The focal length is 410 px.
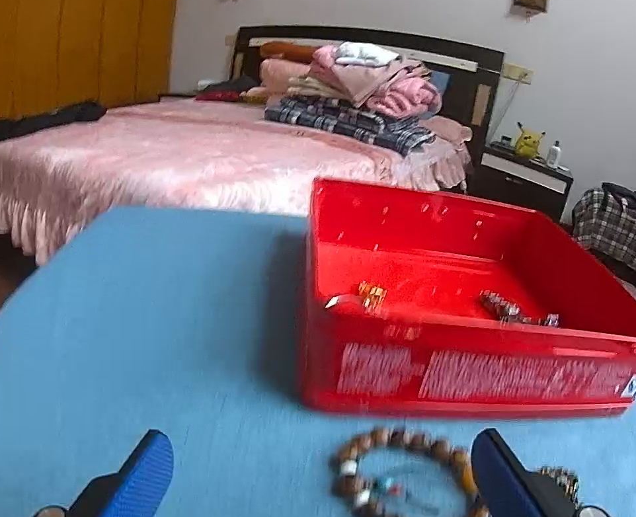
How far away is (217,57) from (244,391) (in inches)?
133.37

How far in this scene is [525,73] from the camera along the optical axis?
194.3 centimetres

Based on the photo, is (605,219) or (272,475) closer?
(272,475)

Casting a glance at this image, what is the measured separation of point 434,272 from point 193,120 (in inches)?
53.01

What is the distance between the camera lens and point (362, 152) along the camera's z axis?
1.204 m

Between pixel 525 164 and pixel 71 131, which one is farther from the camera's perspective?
pixel 525 164

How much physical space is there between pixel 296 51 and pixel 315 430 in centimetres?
187.4

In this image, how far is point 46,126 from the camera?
1362 mm

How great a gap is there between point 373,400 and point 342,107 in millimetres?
1333

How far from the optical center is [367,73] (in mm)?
1281

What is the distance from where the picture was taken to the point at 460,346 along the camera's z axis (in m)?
0.183

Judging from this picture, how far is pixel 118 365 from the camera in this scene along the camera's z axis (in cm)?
21.7

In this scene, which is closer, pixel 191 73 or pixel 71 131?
pixel 71 131

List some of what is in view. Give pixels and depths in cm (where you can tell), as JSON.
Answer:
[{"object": "blue table", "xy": [188, 358], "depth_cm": 23.2}, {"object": "wooden bead bracelet", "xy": [410, 494]}, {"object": "red plastic box", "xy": [479, 381], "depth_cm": 19.4}, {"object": "silver watch band", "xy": [512, 310]}]

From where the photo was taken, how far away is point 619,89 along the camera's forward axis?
166.4cm

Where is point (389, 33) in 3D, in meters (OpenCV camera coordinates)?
(0.428, -1.435, 2.253)

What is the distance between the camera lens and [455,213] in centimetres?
38.8

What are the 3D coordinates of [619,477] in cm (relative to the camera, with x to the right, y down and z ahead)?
(18.4, 12.2, 16.8)
